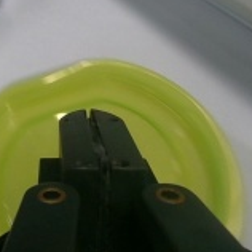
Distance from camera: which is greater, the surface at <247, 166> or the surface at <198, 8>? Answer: Of the surface at <247, 166> and the surface at <198, 8>, the camera is farther from the surface at <198, 8>.
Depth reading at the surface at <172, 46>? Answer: The distance from the camera to the surface at <172, 46> comes out to 24.5 cm.
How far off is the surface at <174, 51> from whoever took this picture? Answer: The camera sees the surface at <174, 51> at a depth of 24.3 cm.
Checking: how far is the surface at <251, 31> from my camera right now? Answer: The surface at <251, 31> lies at roughly 25.0 cm from the camera.
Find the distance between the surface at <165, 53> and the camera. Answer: The depth of the surface at <165, 53> is 24.2 cm.
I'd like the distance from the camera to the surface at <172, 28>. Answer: The depth of the surface at <172, 28> is 25.4 cm.
